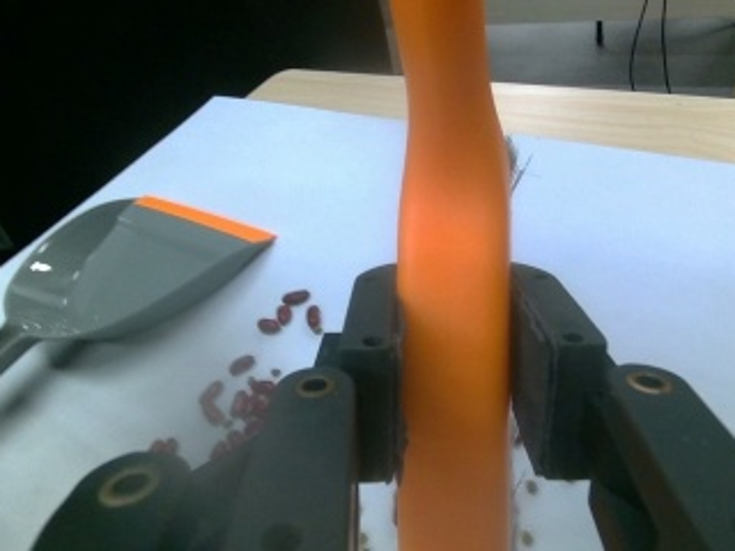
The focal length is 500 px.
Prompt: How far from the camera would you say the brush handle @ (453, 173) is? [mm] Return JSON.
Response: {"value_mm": 89}

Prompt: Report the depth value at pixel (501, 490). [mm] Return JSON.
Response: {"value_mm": 91}

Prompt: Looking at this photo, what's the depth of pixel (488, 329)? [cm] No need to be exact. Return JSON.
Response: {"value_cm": 9}

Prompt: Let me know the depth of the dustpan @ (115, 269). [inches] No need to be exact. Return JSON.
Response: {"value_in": 16}

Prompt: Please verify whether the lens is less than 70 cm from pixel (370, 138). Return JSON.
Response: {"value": true}

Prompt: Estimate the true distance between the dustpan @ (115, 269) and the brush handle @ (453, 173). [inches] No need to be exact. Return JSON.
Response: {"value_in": 15}

